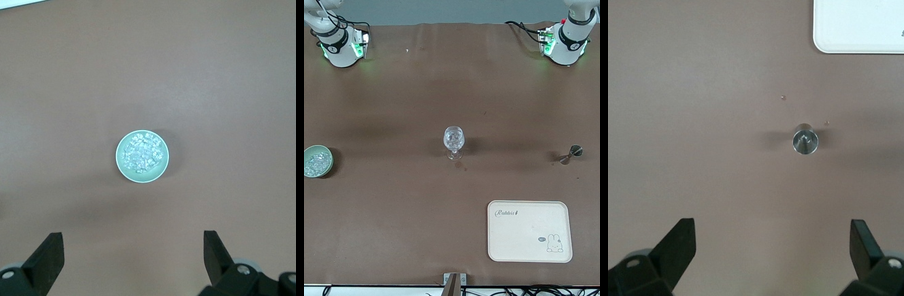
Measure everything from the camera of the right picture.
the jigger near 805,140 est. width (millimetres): 51
